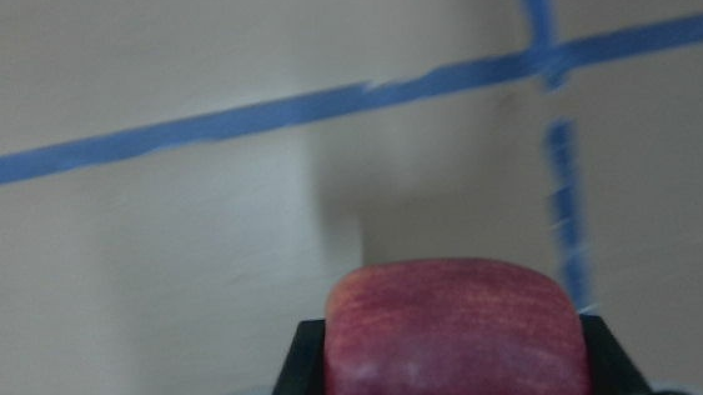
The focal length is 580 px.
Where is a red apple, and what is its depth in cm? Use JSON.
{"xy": [442, 346], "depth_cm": 13.2}
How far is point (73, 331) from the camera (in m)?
0.222
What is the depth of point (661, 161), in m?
0.235
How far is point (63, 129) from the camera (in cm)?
21.8
